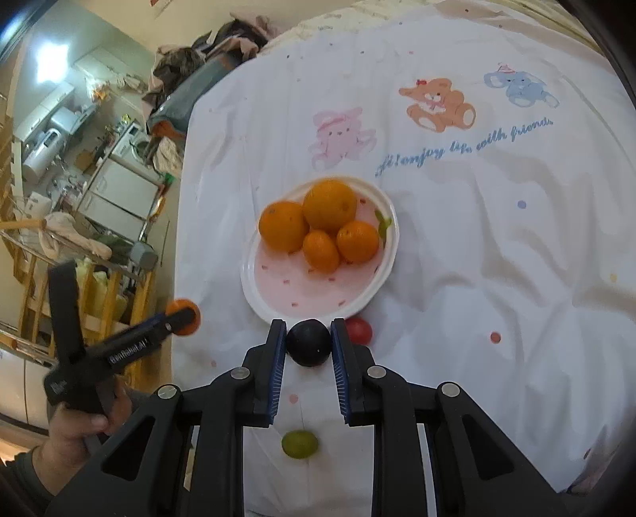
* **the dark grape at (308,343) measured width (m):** 0.023
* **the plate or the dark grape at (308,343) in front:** dark grape
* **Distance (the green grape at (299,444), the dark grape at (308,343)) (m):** 0.141
